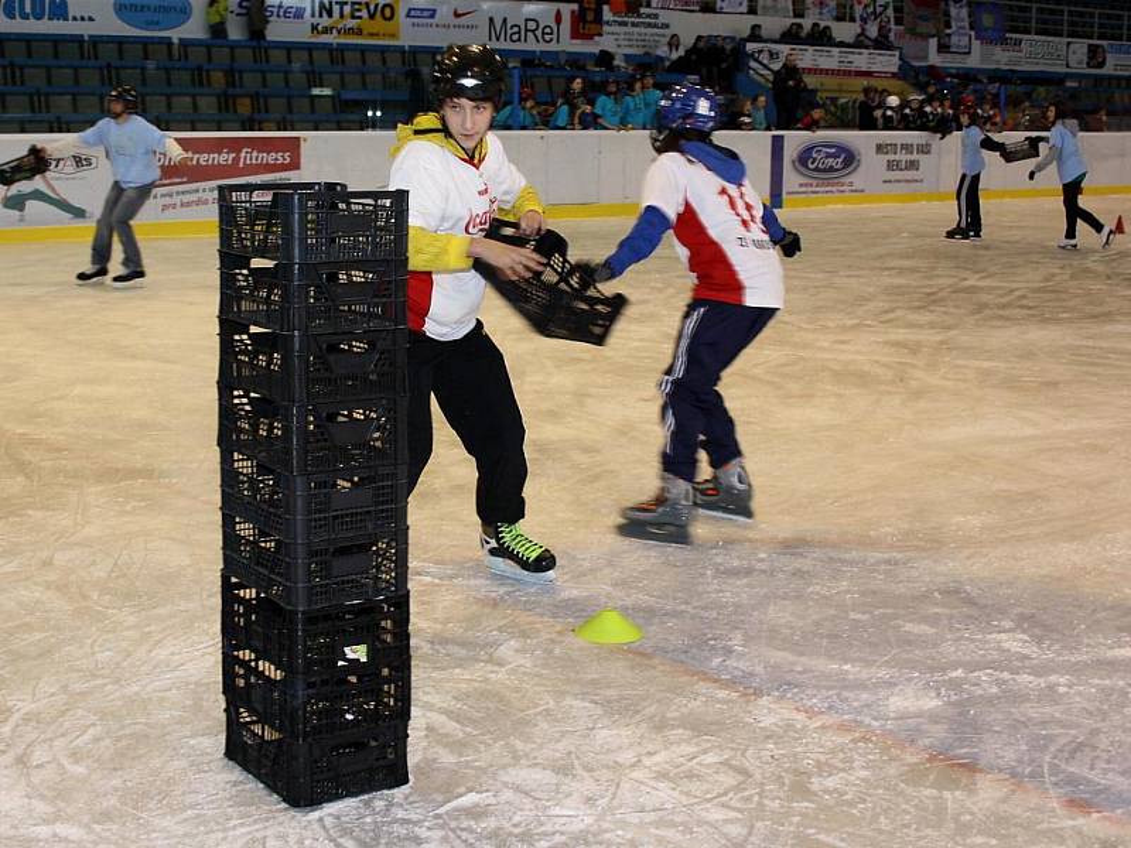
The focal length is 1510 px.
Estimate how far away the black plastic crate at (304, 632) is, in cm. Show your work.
Endpoints: (221, 621), (410, 642)
True size ≈ 38.1 cm
Size in pixels = √((410 − 221)² + (642 − 621)²) = 190 px
Depth = focal length × true size / size in pixels = 1510 × 38.1 / 190 = 302.8 cm
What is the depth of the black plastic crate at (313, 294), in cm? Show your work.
Endpoints: (218, 290), (406, 302)
True size ≈ 36.7 cm
Size in pixels = √((406 − 218)² + (302 − 290)²) = 188 px
Depth = focal length × true size / size in pixels = 1510 × 36.7 / 188 = 294.8 cm
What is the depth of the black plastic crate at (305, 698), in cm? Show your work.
Endpoints: (223, 691), (411, 698)
True size ≈ 37.9 cm
Size in pixels = √((411 − 223)² + (698 − 691)²) = 188 px
Depth = focal length × true size / size in pixels = 1510 × 37.9 / 188 = 304.4 cm
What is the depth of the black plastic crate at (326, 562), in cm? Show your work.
Endpoints: (222, 559), (408, 571)
True size ≈ 37.0 cm
Size in pixels = √((408 − 222)² + (571 − 559)²) = 186 px
Depth = focal length × true size / size in pixels = 1510 × 37.0 / 186 = 300.4 cm
